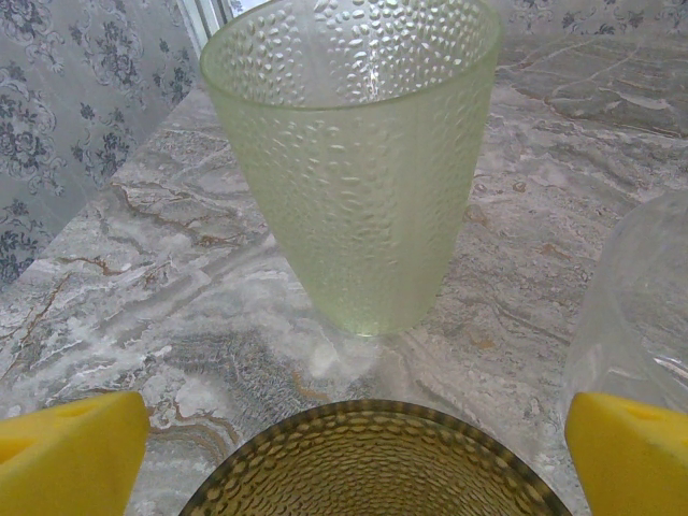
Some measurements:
Q: Am I, at my fingertips, closer than 0.05 m to the pale green dimpled tumbler? Answer yes or no.
A: No.
